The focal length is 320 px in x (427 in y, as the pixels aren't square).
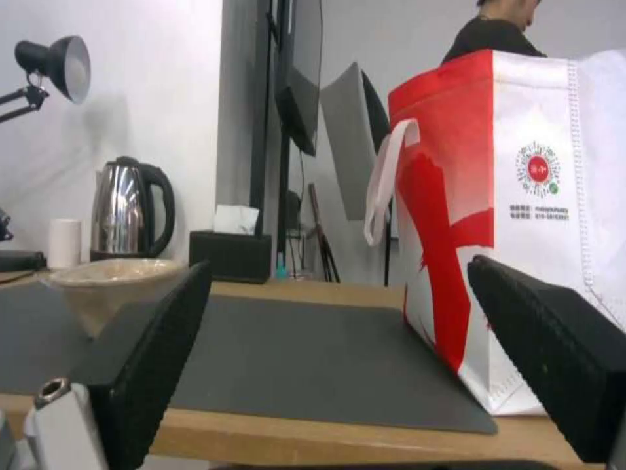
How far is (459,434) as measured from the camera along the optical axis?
29.8 cm

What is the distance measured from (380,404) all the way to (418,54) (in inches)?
132.43

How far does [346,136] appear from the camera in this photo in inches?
78.85

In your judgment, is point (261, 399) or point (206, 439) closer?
point (206, 439)

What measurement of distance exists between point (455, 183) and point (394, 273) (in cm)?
296.1

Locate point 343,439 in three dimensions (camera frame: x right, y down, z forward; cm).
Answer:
(2.7, 13.6, 28.1)

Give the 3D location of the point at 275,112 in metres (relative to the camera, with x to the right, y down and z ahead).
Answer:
(-0.154, -0.380, 1.323)

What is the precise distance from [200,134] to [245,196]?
11.17 inches

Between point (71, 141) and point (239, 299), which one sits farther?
point (71, 141)

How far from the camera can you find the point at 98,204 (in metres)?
0.842

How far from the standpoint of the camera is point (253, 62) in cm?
120.9

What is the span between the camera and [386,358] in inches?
17.65

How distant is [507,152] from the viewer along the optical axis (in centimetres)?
33.2

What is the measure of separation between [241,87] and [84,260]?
0.652 meters

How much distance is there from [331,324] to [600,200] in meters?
0.391

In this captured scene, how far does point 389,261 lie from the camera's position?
3.187 meters

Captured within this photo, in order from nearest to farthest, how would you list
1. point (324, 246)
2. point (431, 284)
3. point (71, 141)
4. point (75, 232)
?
1. point (431, 284)
2. point (75, 232)
3. point (71, 141)
4. point (324, 246)

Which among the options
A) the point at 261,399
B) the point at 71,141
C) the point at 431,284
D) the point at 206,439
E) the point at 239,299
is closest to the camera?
the point at 206,439

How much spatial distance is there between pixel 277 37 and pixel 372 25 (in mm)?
2479

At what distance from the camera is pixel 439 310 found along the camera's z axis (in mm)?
389

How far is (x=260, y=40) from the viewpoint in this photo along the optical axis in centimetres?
105.2

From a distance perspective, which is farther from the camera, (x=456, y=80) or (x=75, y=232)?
(x=75, y=232)

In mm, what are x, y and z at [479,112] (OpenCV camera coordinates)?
(180, -99, 342)
